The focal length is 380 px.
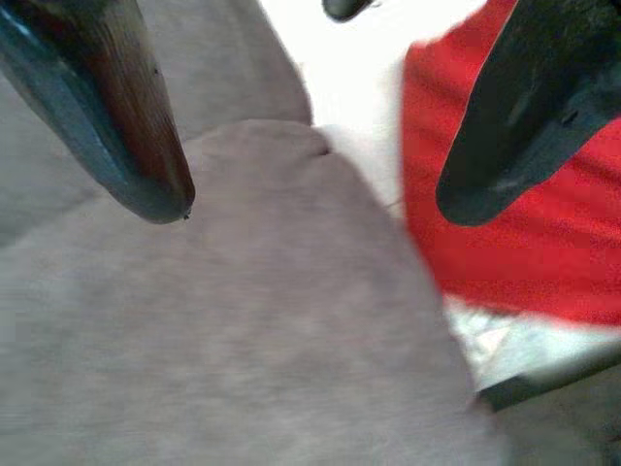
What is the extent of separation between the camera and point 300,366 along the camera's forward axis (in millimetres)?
172

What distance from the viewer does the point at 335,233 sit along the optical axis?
0.187 metres

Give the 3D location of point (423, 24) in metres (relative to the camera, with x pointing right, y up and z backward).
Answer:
(0.185, 0.346, -0.638)

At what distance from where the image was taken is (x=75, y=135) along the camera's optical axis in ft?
0.200

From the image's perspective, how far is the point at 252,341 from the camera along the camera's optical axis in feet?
0.567

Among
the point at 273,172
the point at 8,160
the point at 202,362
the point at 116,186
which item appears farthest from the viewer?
the point at 8,160

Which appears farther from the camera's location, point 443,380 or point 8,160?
point 8,160

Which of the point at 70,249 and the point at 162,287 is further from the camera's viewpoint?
the point at 70,249

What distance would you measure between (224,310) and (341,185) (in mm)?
86

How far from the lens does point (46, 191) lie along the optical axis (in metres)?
0.259

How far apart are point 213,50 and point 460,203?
9.06 inches

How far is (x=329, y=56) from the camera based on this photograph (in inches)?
25.41

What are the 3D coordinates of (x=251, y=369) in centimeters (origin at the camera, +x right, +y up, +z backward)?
(-2.7, -6.2, -17.1)

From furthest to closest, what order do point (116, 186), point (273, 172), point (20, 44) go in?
1. point (273, 172)
2. point (116, 186)
3. point (20, 44)

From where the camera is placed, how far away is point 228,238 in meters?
0.186

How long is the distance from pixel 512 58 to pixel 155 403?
18.7cm

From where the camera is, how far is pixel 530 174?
72 mm

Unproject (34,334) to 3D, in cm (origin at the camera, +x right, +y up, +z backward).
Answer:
(-14.2, -5.3, -19.4)

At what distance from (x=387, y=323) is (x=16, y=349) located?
187 mm

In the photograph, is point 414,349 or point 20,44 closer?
point 20,44

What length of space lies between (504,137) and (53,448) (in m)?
0.226

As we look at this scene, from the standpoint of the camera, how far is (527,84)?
0.210 feet

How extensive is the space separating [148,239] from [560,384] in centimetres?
103.1
